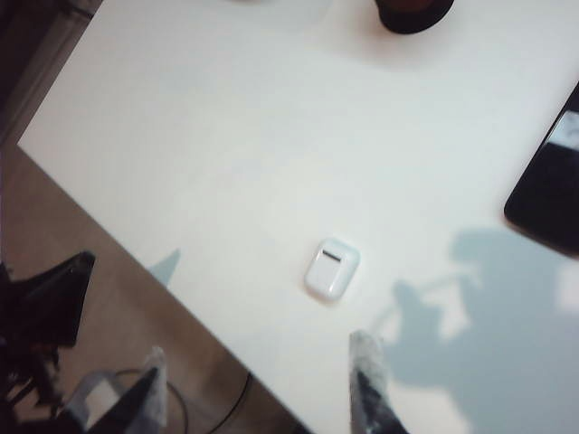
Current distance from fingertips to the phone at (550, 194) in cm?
Approx. 33.7 cm
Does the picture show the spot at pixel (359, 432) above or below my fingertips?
Below
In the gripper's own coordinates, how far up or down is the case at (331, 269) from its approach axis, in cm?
Down: 17.4 cm
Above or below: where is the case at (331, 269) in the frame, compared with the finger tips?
Above
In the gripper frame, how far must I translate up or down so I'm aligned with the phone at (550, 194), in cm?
Down: 8.3 cm
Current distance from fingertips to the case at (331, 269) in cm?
Approx. 31.1 cm
